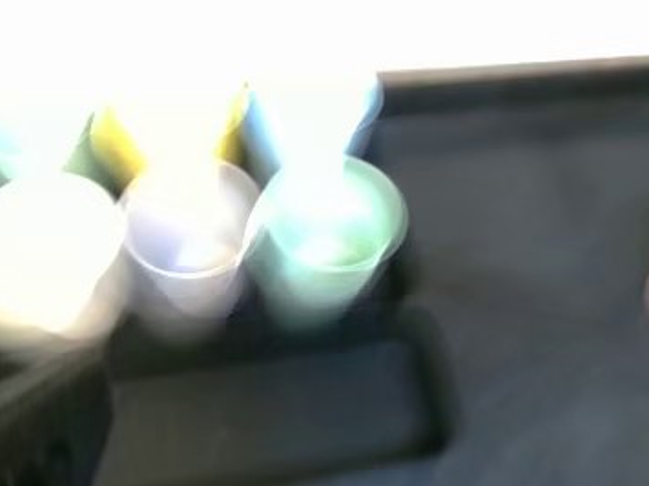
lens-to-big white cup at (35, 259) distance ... 32.4 centimeters
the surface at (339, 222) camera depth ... 35.8 centimeters
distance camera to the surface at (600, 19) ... 42.9 centimeters
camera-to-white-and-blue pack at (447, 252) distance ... no white-and-blue pack in this image
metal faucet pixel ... not in this picture
